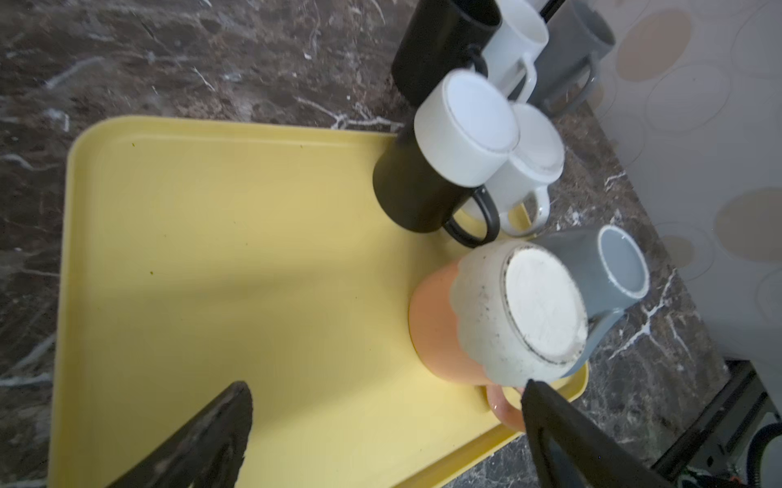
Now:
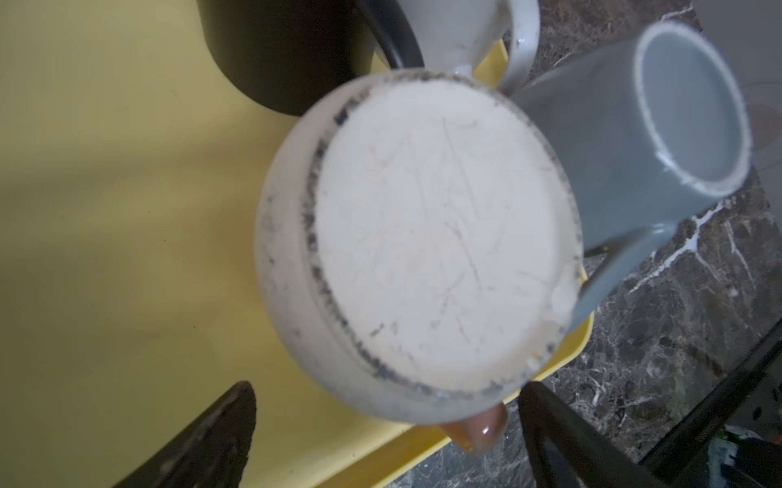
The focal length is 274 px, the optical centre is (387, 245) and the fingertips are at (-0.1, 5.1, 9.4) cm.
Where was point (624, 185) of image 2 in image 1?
[599, 290]
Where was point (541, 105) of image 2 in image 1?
[558, 249]
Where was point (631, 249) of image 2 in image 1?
[604, 320]
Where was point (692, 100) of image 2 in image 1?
[622, 255]
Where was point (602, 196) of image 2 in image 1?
[589, 293]
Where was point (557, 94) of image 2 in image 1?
[563, 244]
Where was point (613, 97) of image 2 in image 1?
[590, 253]
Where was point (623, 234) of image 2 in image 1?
[600, 312]
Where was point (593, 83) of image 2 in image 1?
[581, 245]
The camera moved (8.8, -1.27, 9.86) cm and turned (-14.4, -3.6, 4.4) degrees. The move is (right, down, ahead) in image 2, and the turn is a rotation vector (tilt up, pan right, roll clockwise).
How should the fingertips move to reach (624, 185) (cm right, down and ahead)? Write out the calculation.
Match in image 1: (599, 290)
Lens distortion: small, but non-square pixels can throw off triangulation
Depth ≈ 8.0 cm
Right of the camera = (x - centre x) * depth / focal length = (624 - 387) * 8.0 / 274 = 6.9 cm
Down from the camera = (y - centre y) * depth / focal length = (185 - 245) * 8.0 / 274 = -1.8 cm
From the fingertips = (right, down, depth) - fingertips = (6.9, -1.8, 8.0) - (-0.1, 5.1, 9.4) = (7.0, -6.9, -1.4) cm
Is that point where the fingertips would close? no
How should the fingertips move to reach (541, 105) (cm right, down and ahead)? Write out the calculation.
Match in image 1: (558, 249)
Lens distortion: small, but non-square pixels can throw off triangulation
Depth ≈ 9.7 cm
Right of the camera ≈ 5.5 cm
Down from the camera ≈ -4.6 cm
From the fingertips = (right, down, depth) - fingertips = (5.5, -4.6, 9.7) - (-0.1, 5.1, 9.4) = (5.6, -9.7, 0.3) cm
Is that point where the fingertips would close? no
